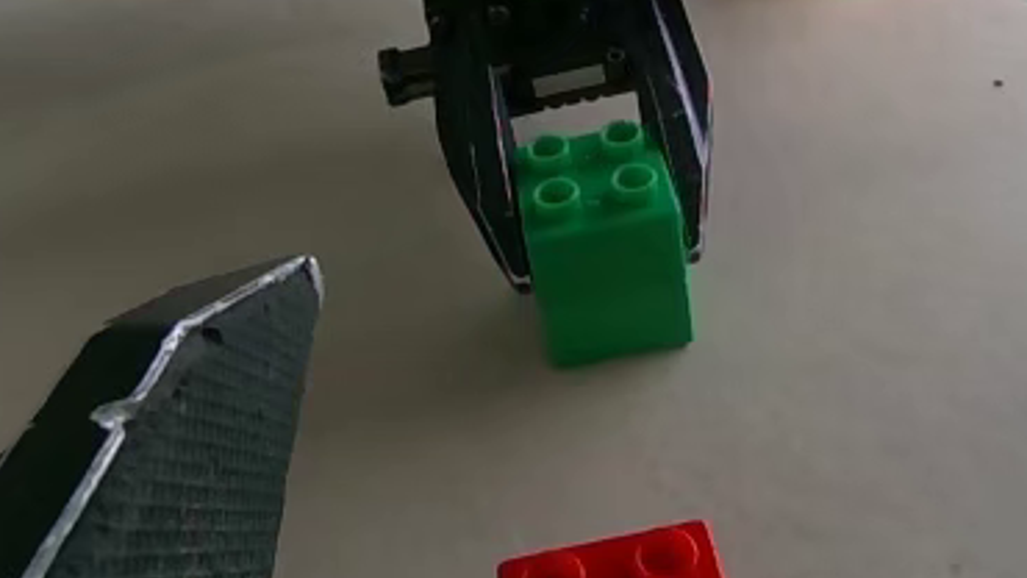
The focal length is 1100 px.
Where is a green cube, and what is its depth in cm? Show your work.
Pixel: (598, 193)
Edge pixels: (586, 136), (627, 355)
Size in pixels = √((627 - 586)² + (355 - 136)²) = 223 px
Real size ≈ 4.7 cm
Depth = focal length × real size / size in pixels = 1100 × 4.7 / 223 = 23.2 cm
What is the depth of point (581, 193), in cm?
22.2
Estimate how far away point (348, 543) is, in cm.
20.1
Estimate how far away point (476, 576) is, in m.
0.193
